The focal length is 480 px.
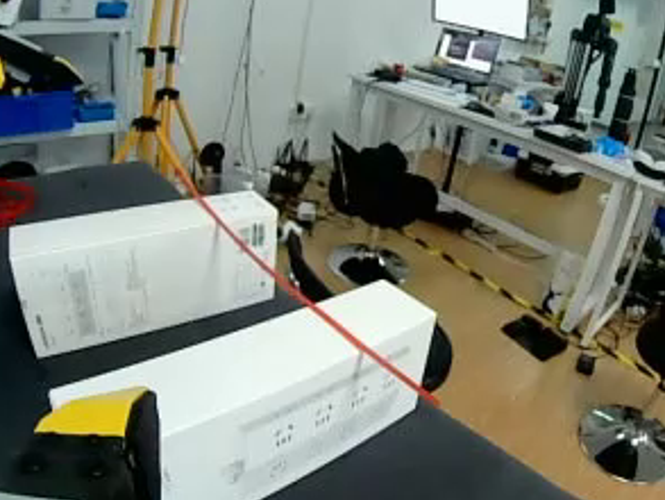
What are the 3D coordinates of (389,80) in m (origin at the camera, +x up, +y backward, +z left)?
(0.874, -2.362, -0.279)

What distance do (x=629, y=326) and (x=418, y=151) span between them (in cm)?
229.3

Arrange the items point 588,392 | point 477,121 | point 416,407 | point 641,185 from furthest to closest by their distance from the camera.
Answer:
point 477,121 → point 588,392 → point 641,185 → point 416,407

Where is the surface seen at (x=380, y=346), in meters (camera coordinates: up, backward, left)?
(-0.068, -0.330, -0.032)

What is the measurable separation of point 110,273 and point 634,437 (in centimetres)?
153.5

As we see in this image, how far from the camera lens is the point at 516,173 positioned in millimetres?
3857

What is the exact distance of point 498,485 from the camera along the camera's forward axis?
13.32 inches

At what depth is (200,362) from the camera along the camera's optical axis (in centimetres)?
28.9

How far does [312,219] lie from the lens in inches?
95.77

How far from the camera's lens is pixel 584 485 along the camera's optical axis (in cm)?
115.1

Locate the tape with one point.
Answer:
(291,285)

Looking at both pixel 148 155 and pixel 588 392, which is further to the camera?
pixel 148 155

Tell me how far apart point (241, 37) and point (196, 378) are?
263.6cm

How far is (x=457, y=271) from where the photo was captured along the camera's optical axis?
2.241 meters

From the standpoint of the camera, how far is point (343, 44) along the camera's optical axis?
3.033 metres

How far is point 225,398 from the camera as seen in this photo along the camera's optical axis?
26.5cm

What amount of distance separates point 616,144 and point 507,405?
1065mm

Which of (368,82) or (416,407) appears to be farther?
(368,82)
